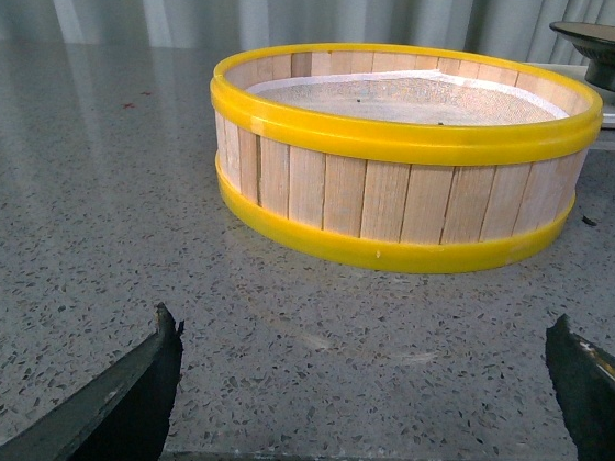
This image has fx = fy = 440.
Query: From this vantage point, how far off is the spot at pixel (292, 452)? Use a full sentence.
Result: The range from the camera to the spot at pixel (292, 452) is 12.2 cm.
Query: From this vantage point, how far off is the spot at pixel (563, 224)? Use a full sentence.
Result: The range from the camera to the spot at pixel (563, 224) is 22.5 cm.
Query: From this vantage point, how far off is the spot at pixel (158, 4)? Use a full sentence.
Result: The range from the camera to the spot at pixel (158, 4) is 69.6 cm.
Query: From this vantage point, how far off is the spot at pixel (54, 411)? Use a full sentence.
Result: The range from the camera to the spot at pixel (54, 411) is 7.0 cm.
